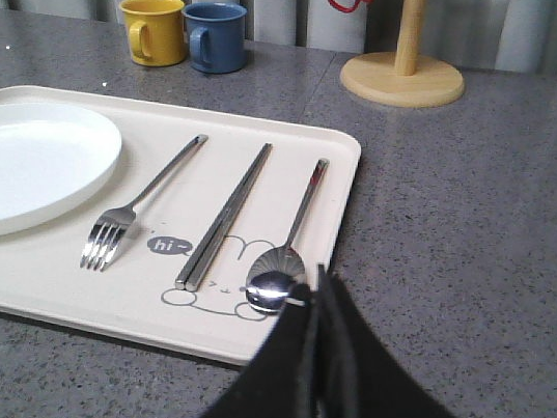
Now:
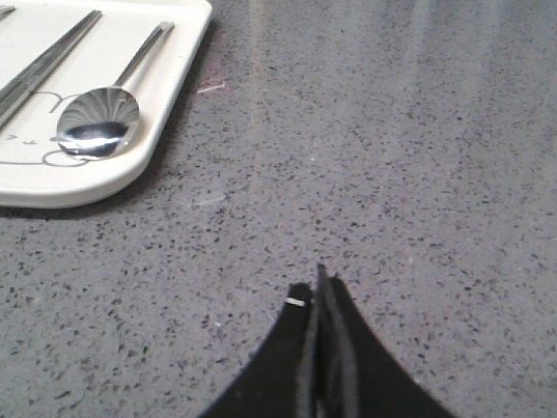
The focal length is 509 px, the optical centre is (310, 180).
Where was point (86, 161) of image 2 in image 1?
[265, 315]
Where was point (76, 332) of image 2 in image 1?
out of view
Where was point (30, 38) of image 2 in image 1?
[220, 173]
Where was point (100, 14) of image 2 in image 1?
[270, 146]
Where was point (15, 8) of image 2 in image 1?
[208, 138]
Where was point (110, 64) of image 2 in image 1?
[279, 207]
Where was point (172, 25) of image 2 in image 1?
[327, 163]
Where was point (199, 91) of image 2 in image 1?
[347, 242]
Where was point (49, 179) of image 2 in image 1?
[240, 332]
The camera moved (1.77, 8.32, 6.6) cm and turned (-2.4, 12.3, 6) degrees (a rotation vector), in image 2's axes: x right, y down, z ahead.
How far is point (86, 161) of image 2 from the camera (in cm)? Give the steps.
Same point in image 1: (265, 315)
Lens distortion: small
With the camera's turn undone = (265, 315) rotated by (2.4, -12.3, -6) degrees = (166, 307)
Shift in y = 307 − 161 = 146 px
Pixels from centre = 307 − 180 = 127 px
Depth = (focal length × move down − pixels from centre × move ahead) ÷ shift = (509 × 8.32 − 127 × 6.6) ÷ 146 = (4234.88 − 838.2) ÷ 146 = 3396.68 ÷ 146 = 23.3 cm
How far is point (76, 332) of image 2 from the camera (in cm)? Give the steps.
Same point in image 1: out of view, so can't triangulate
Depth by eye ≈ 16.3 cm
